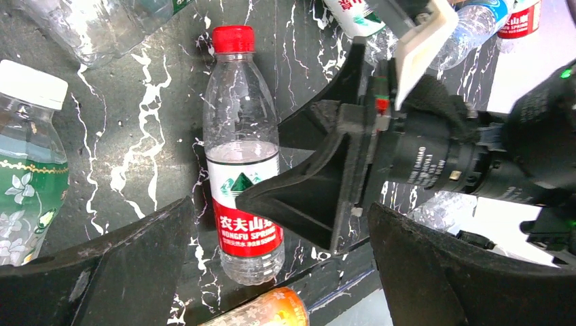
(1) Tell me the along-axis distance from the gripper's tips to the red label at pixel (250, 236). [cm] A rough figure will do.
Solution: 3
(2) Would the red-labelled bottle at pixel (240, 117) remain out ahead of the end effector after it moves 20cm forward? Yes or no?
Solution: no
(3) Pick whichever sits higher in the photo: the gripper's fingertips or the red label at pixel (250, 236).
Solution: the gripper's fingertips
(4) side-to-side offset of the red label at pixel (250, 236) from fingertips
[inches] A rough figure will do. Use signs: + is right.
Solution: -1
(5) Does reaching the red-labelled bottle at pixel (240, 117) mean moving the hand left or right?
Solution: left
